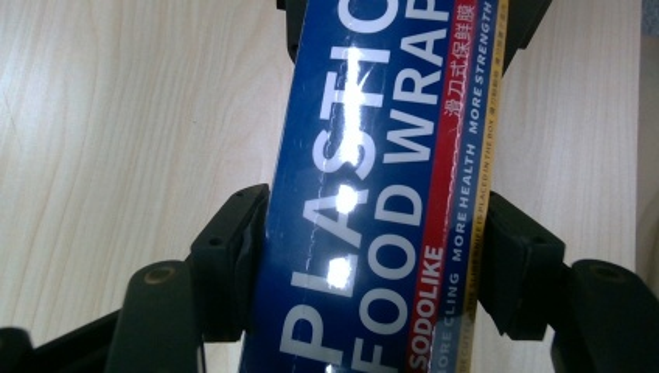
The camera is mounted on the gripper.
Q: Find the distance between the spot at column 106, row 324 and the camera. (Unit: mm)
A: 63mm
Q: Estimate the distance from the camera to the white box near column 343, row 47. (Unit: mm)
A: Not in view
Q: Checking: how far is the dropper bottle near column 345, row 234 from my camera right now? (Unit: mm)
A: Can't see any dropper bottle
Q: Of the spot at column 209, row 263 and the spot at column 132, row 240, is the latter farther from the camera? Reply YES or NO.
A: YES
Q: distance camera the box near column 373, row 140
(Unit: mm)
A: 66mm
